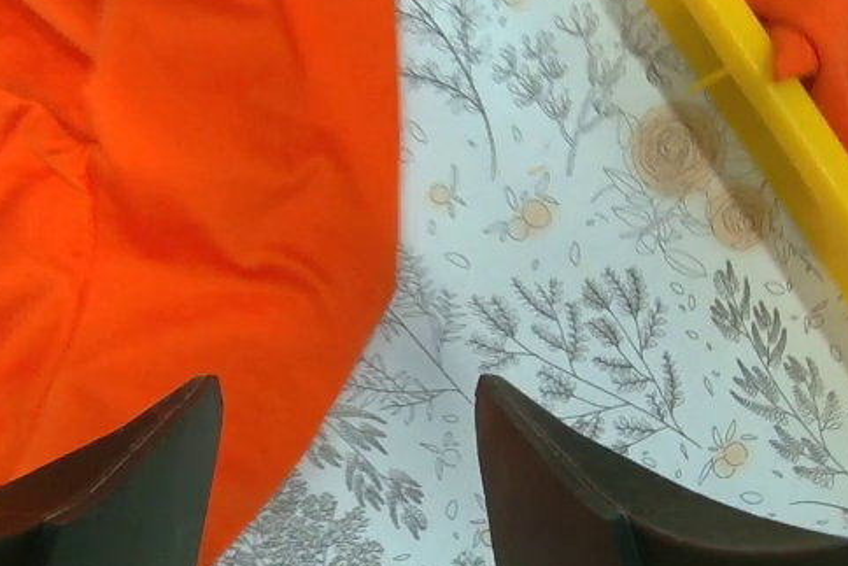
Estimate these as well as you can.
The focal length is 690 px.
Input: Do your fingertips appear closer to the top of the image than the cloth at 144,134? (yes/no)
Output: no
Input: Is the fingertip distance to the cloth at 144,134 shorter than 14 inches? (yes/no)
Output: yes
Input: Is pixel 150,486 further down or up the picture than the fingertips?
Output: down
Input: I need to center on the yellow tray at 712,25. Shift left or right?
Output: right
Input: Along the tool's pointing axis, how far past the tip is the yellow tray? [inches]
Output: 5.6 inches
